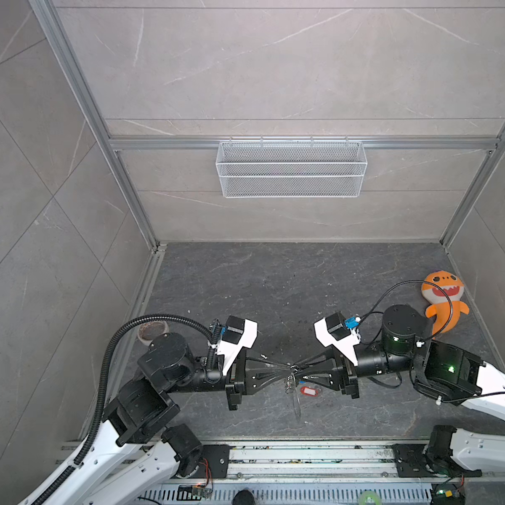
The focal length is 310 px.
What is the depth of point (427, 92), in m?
0.84
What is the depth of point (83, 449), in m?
0.44
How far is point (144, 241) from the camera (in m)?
1.22
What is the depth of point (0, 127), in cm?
60.4
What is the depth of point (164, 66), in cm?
78.6
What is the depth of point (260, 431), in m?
0.80
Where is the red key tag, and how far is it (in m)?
(306, 390), 0.858 m
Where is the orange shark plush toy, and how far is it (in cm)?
(443, 290), 98.2 cm
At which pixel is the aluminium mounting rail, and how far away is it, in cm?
(272, 461), 76.3 cm
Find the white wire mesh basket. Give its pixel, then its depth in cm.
(242, 173), 95.2 cm
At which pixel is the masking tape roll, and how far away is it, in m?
(149, 330), 0.982 m
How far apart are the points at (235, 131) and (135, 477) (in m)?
0.88
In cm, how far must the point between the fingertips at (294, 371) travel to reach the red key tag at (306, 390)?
36.5
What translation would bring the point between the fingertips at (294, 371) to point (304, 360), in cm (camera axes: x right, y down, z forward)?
1.7, -2.0, -0.3
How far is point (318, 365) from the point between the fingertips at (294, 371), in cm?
5.0
